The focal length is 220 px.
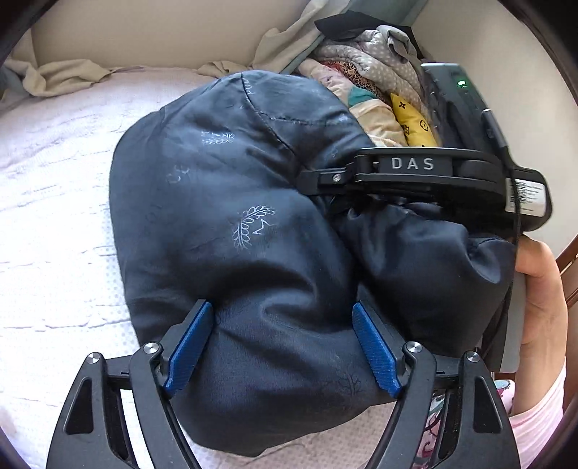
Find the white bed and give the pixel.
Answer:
(54, 235)

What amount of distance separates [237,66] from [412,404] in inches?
39.26

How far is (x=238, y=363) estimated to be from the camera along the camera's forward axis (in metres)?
0.09

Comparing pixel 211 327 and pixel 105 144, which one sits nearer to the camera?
pixel 211 327

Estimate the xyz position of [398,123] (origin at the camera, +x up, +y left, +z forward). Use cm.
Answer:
(41.6, -40.1, 60.1)

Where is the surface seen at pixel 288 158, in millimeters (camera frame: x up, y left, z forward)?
(60, -5, 146)

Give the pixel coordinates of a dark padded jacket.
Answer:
(252,224)

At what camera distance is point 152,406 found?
4.2cm

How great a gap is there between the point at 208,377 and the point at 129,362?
0.140ft

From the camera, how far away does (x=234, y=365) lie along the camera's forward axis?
0.300ft

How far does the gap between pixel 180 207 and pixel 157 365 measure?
0.09 metres

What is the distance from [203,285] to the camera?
111 millimetres

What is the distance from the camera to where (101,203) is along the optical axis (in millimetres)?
207

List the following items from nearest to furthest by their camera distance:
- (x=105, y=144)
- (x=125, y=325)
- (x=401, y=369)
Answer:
(x=401, y=369) → (x=125, y=325) → (x=105, y=144)

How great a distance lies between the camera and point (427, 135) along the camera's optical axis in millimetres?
551

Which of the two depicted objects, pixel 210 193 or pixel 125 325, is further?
pixel 125 325

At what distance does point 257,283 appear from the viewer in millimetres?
109

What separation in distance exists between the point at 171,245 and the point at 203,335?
0.182ft

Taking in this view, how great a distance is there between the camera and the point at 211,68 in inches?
24.31
